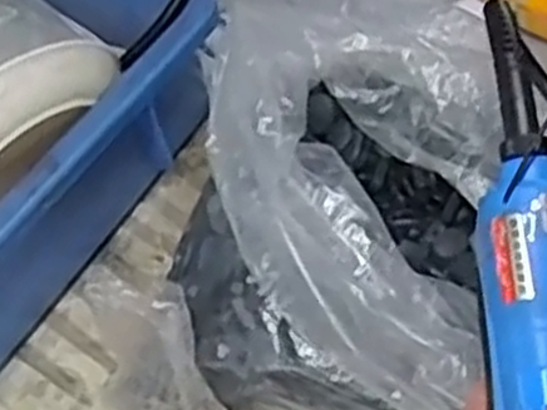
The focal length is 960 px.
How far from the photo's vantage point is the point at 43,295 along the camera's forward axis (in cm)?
50.3

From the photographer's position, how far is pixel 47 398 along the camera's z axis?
0.46 m

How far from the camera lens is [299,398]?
40.5 centimetres

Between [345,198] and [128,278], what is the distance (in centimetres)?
14.0

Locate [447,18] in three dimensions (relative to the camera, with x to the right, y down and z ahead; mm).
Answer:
(72, -78, 396)

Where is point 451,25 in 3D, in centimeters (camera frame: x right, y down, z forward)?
(7.4, -7.4, 39.5)

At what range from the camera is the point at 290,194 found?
0.40 m

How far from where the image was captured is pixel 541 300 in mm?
315

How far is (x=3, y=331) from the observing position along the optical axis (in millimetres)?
480

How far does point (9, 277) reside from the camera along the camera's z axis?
499 mm

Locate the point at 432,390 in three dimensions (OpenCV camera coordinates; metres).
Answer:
(0.062, 0.073, 0.370)

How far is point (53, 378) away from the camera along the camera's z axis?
470 millimetres

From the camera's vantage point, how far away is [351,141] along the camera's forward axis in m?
0.45
